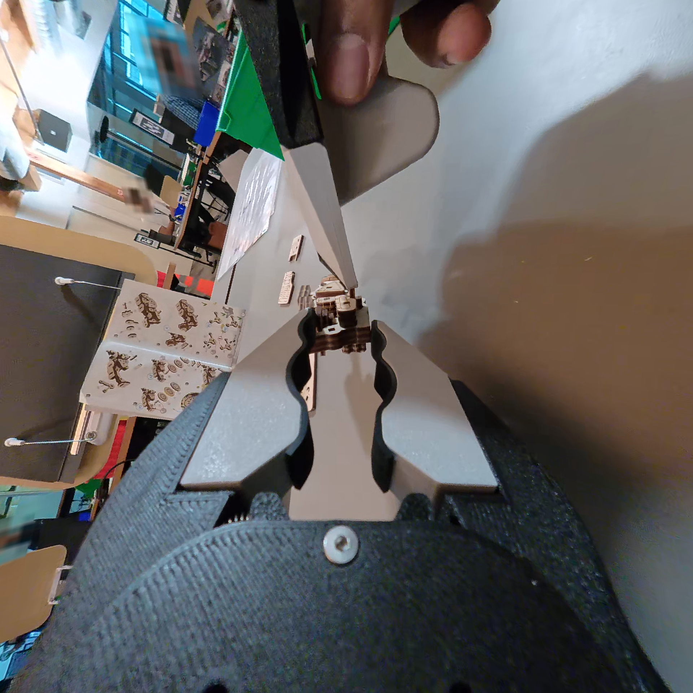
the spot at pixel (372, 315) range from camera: 0.205 metres.
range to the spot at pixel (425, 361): 0.101 metres.
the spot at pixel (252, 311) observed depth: 0.417 metres.
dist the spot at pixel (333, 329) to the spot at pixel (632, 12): 0.177 metres.
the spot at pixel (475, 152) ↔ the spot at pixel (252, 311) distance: 0.332 metres.
